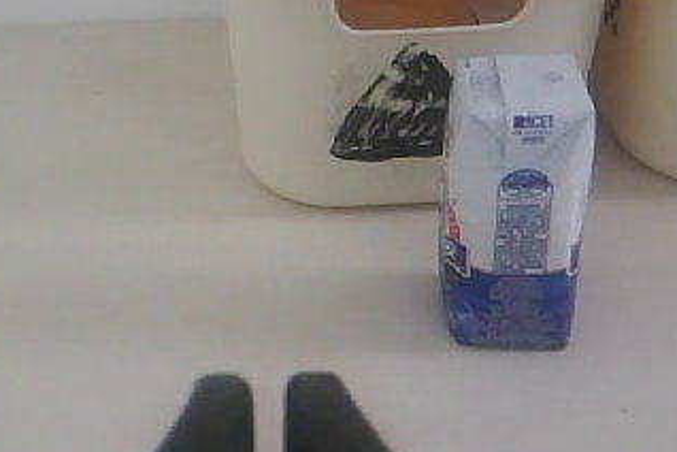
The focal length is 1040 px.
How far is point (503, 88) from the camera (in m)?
0.36
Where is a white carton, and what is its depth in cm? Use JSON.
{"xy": [520, 114], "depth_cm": 34.6}
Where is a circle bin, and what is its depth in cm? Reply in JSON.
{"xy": [341, 94], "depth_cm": 44.5}
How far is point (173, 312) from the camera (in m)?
0.43
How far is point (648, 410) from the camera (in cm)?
37.3
